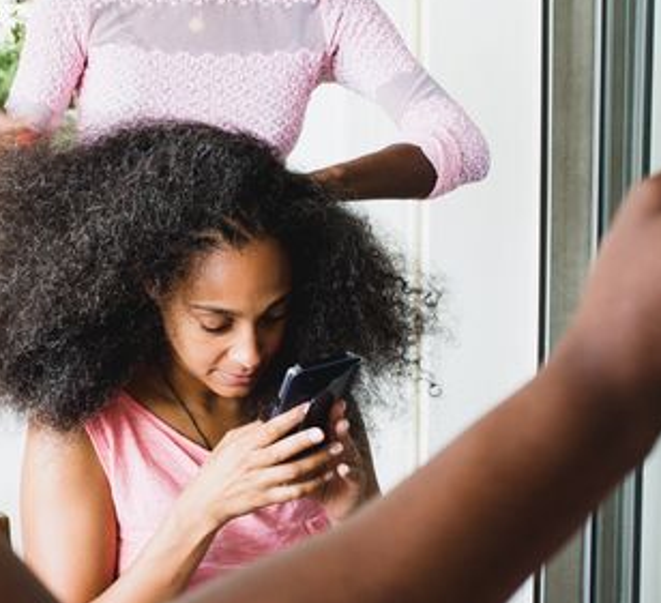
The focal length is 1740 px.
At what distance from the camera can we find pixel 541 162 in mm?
3687

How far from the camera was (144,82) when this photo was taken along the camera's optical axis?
2968mm

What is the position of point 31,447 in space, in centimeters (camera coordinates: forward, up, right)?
(267, -23, -46)

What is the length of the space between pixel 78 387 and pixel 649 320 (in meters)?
2.04

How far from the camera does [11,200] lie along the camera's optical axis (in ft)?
9.35

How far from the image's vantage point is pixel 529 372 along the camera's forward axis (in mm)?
3726

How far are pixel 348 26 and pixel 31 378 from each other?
876 mm

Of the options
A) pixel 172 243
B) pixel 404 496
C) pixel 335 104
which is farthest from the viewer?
pixel 335 104

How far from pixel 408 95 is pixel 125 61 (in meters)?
0.50

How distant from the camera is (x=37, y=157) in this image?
9.33ft

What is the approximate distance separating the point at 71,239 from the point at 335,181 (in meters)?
0.44

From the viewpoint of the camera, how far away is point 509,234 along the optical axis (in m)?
3.71

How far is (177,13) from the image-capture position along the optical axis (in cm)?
299

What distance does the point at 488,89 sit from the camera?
12.1 ft

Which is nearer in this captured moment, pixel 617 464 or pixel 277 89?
pixel 617 464

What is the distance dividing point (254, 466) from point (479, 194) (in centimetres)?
144

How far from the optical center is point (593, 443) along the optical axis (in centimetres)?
67

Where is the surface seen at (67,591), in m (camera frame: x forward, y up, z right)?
(2.59, -0.44, -0.40)

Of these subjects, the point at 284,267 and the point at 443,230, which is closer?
the point at 284,267

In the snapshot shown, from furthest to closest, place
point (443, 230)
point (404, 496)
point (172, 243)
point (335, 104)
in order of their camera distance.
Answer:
point (335, 104) > point (443, 230) > point (172, 243) > point (404, 496)

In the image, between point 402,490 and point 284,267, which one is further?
point 284,267

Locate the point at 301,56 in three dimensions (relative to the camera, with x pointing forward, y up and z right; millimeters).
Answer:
(3041, 428, -51)

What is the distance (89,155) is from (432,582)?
222cm
